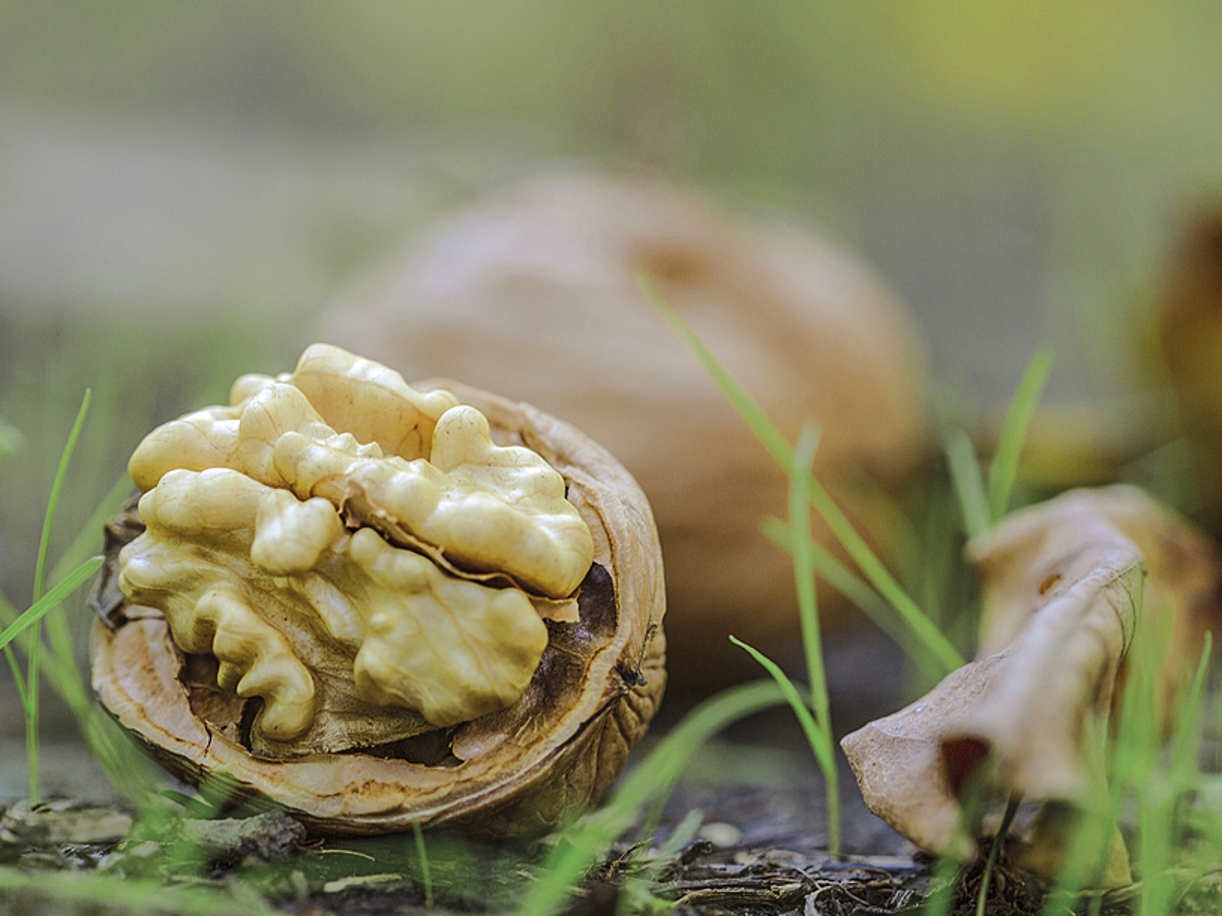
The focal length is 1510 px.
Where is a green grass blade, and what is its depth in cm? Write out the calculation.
Position in the image: (811, 622)
Endpoints: (802, 431), (832, 853)
Apparent span = sqrt((832 - 802)^2 + (853 - 431)^2) = 423 px
Physical span ≈ 2.5 cm
Depth = focal length * physical span / apparent span = 1510 * 2.5 / 423 = 8.9 cm
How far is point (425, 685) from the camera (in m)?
0.072
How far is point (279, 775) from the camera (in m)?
0.076
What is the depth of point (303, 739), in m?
0.076
